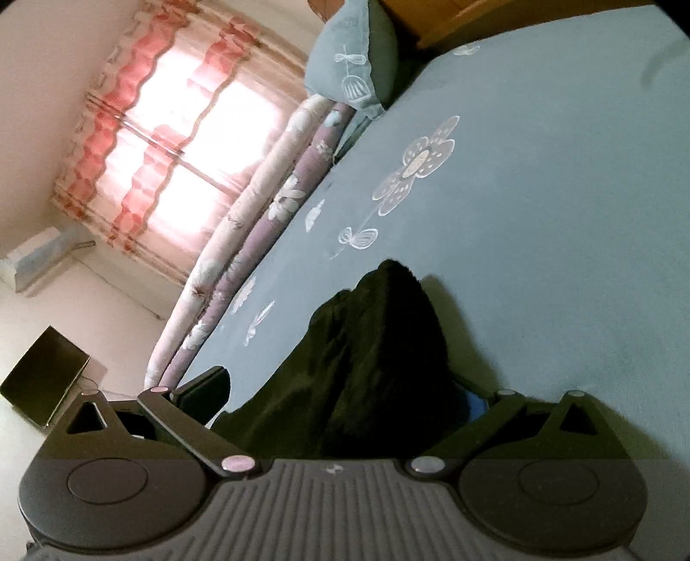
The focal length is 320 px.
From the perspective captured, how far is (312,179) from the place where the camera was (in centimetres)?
97.7

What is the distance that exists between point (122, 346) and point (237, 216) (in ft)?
6.465

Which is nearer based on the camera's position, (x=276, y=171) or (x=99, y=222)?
(x=276, y=171)

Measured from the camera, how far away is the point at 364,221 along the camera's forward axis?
0.407 meters

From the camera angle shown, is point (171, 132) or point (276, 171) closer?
point (276, 171)

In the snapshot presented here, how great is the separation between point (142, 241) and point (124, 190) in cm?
51.5

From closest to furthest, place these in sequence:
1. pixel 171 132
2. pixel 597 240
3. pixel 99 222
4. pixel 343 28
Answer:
1. pixel 597 240
2. pixel 343 28
3. pixel 171 132
4. pixel 99 222

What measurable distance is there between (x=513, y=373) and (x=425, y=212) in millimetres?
186

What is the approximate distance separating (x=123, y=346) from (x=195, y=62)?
2.372 m

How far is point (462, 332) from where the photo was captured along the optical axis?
16.5cm

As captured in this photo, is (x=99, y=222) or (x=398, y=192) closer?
(x=398, y=192)

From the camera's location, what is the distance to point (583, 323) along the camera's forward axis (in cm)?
10.5

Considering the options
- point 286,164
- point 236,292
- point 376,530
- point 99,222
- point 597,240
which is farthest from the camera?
point 99,222

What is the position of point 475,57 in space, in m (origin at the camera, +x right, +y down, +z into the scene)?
(0.231, -0.401, 0.388)

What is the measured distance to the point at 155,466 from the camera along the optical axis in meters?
0.051

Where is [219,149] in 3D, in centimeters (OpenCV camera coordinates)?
(-92.8, -118.3, 224.9)

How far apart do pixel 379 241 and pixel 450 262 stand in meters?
0.133

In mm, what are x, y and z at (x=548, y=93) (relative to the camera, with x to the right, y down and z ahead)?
(179, -173, 187)

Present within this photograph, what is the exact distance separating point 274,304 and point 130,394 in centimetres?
216.3

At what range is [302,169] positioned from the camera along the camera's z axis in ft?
3.189

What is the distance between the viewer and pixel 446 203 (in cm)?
25.2

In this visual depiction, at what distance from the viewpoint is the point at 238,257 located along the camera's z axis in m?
1.130

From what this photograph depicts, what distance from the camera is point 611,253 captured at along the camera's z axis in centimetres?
10.3
